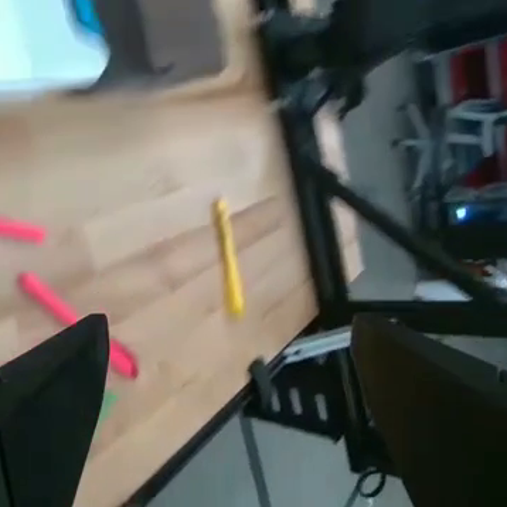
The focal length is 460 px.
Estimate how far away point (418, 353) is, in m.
0.08
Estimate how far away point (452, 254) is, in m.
3.70
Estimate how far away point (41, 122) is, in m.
0.36
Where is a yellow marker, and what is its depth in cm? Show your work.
Location: (223, 218)
Edge pixels: (220, 198), (237, 315)
Apparent size = sqrt((237 - 220)**2 + (315 - 198)**2) = 118 px
Actual size ~ 13.4 cm
Depth = focal length * actual size / apparent size = 460 * 13.4 / 118 = 52.2 cm
